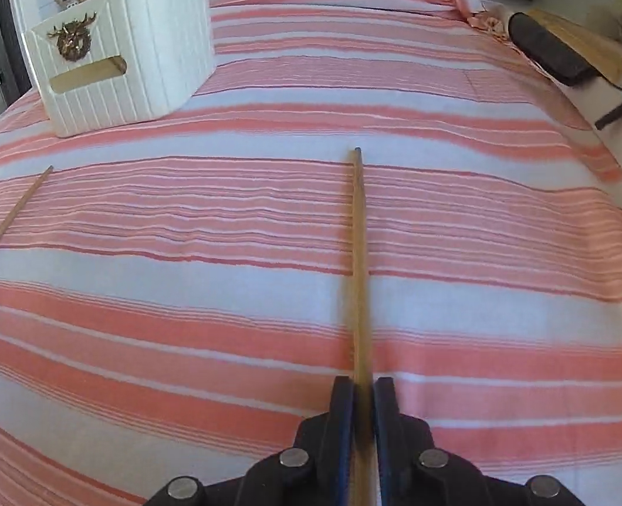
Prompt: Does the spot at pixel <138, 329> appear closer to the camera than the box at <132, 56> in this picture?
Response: yes

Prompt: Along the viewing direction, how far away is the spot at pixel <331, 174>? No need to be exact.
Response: 21 centimetres

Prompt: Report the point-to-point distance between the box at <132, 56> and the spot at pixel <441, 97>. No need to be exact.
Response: 25 centimetres

